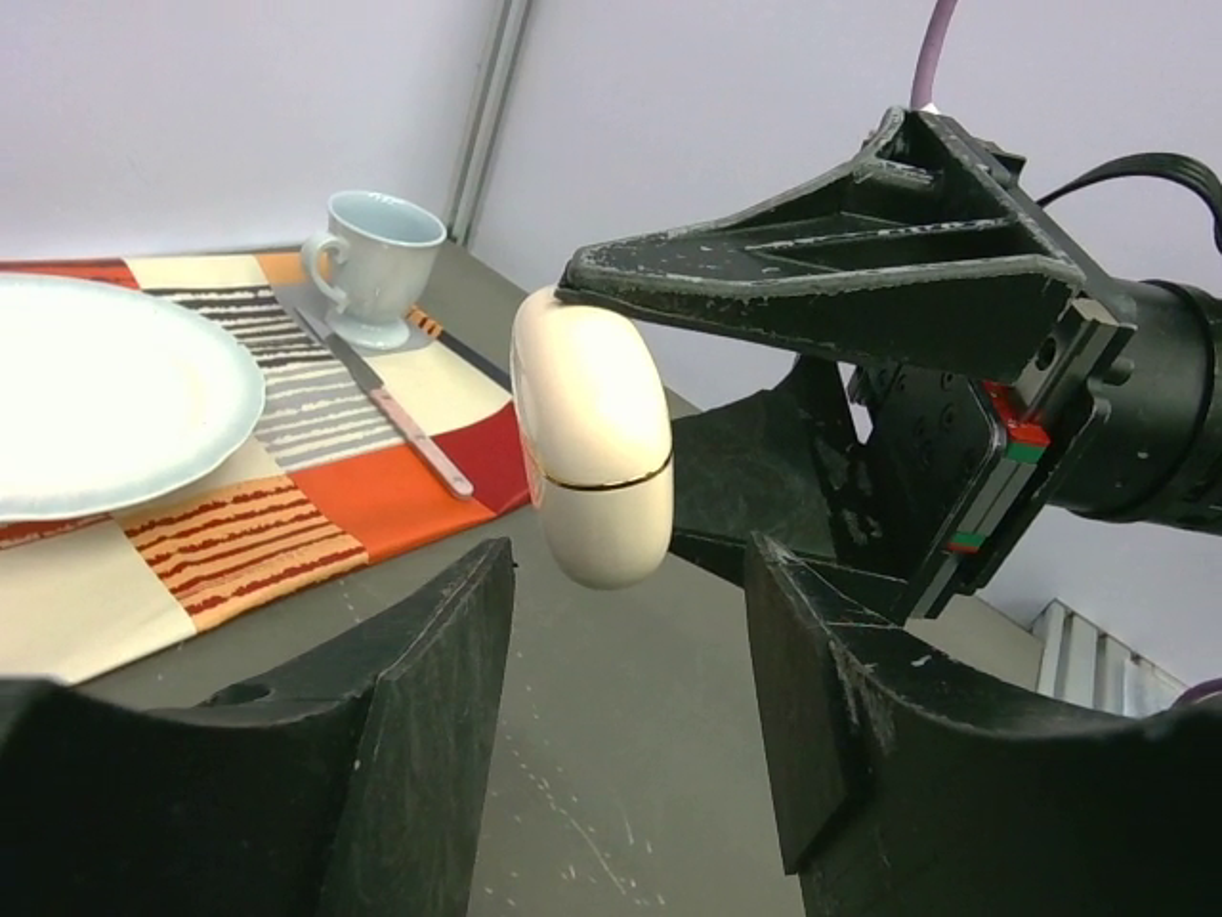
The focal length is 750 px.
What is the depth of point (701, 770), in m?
0.384
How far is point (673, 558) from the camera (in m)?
0.512
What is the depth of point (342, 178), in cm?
71.0
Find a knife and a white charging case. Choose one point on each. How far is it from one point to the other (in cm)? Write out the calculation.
Knife: pixel (363, 373), depth ≈ 54.2 cm
White charging case: pixel (587, 386), depth ≈ 11.1 cm
Offset across the image ≈ 18.9 cm
Depth offset = 54.2 - 11.1 = 43.1 cm
Straight-line distance = √(offset across the image² + depth offset²) = √(18.9² + 43.1²) = 47.1 cm
